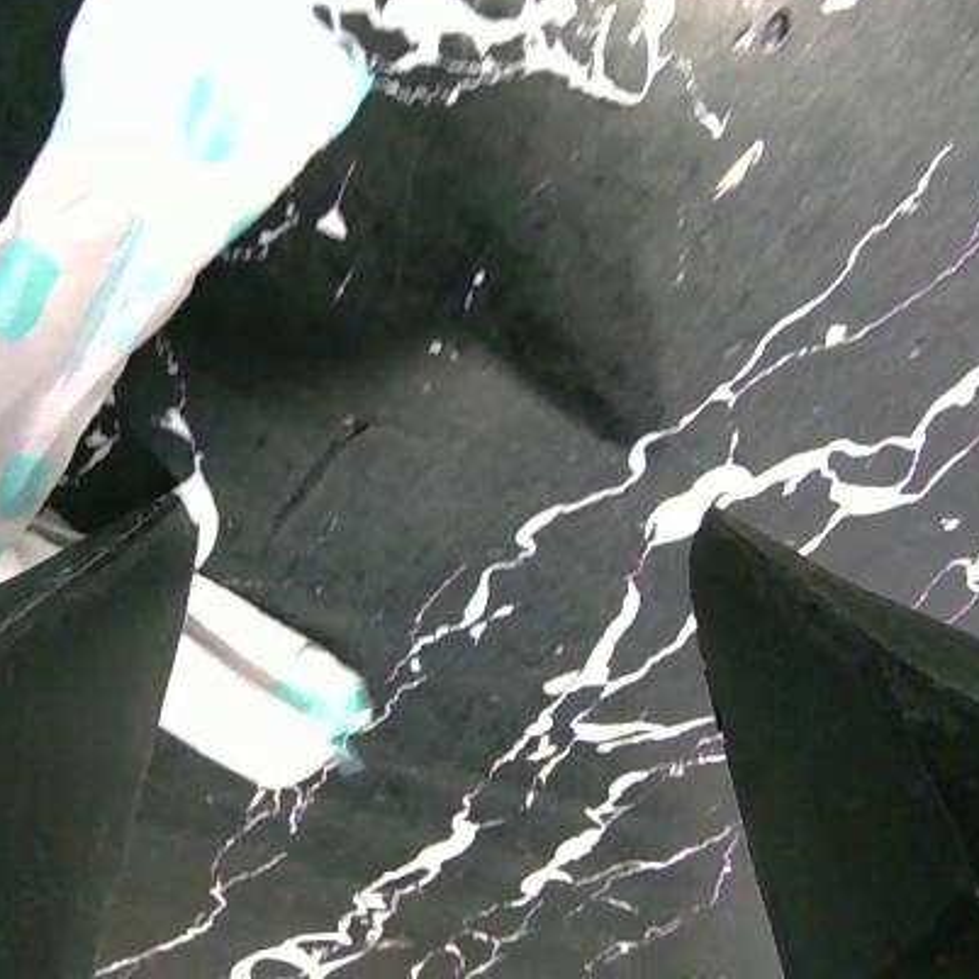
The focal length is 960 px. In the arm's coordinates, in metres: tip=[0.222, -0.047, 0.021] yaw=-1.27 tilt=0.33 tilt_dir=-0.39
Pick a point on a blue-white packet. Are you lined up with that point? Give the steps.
Blue-white packet: pixel (205, 84)
Where the gripper would land: (424, 491)
Offset right in the picture: about -0.025 m
Offset up in the picture: about 0.070 m
Picture right, in the arm's axes = (cos(yaw), sin(yaw)) = (cos(-1.27), sin(-1.27)) = (0.296, -0.955)
Picture up, in the arm's axes = (-sin(yaw), cos(yaw)) = (0.955, 0.296)
Move = offset right * picture right + offset up * picture up = -0.025 * (0.296, -0.955) + 0.070 * (0.955, 0.296) = (0.059, 0.045) m
Target = tip + move = (0.222, -0.047) + (0.059, 0.045) = (0.281, -0.002) m
Distance to move = sqrt(0.059^2 + 0.045^2) = 0.074 m
Lined up (within 0.02 m)? 0.074 >= 0.02, so no
